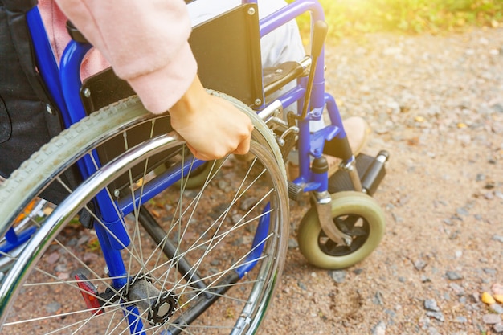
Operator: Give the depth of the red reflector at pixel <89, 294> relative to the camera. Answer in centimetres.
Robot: Roughly 118.1 cm
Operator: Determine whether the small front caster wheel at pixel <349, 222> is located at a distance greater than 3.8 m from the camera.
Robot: No
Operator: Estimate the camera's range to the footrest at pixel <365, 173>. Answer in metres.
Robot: Roughly 1.783 m
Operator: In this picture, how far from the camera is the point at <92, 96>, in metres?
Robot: Roughly 1.020 m
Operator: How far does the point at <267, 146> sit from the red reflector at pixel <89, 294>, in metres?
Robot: Roughly 0.354 m
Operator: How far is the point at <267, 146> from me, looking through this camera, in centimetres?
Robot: Roughly 118.2 cm
